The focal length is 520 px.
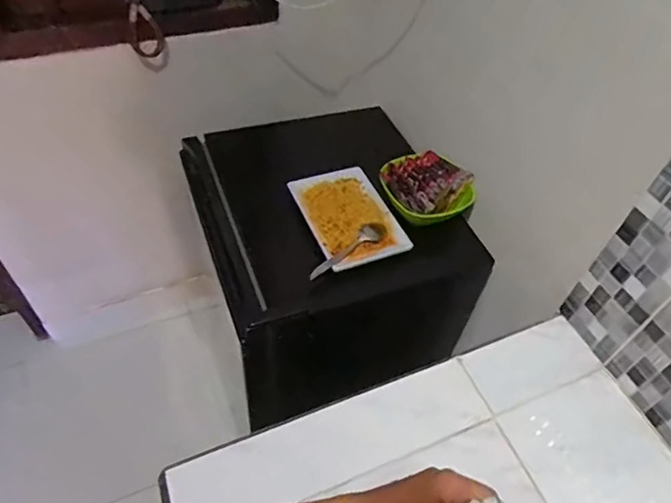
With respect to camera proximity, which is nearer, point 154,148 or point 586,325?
point 586,325

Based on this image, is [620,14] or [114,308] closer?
[620,14]

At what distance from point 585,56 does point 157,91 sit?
912 mm

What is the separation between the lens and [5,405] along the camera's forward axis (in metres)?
1.593

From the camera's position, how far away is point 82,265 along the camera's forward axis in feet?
4.716

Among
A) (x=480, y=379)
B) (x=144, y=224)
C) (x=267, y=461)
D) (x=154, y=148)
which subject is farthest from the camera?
(x=144, y=224)

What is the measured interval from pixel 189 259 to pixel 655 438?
1370 millimetres

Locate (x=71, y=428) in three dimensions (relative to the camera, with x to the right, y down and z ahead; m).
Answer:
(-0.878, 0.590, 1.743)

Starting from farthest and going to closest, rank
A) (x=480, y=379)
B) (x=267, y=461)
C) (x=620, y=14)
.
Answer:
(x=620, y=14) > (x=480, y=379) > (x=267, y=461)

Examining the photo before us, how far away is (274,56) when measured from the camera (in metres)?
1.241

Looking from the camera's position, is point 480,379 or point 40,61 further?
point 40,61

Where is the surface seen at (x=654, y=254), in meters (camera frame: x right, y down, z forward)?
(0.375, 0.004, 0.601)

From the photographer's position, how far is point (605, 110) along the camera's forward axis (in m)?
1.016

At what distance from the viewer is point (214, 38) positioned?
3.714 ft

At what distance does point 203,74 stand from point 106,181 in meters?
0.392

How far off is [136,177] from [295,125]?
565 millimetres

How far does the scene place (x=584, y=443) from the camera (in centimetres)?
64.4

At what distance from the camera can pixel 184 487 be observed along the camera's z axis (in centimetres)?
59.9

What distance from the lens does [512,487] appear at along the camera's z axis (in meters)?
0.598

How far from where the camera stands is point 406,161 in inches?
36.19

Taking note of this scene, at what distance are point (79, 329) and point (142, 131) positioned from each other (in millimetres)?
661

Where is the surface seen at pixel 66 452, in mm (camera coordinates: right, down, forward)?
(-903, 676, 1762)

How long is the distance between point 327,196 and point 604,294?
1.524 ft
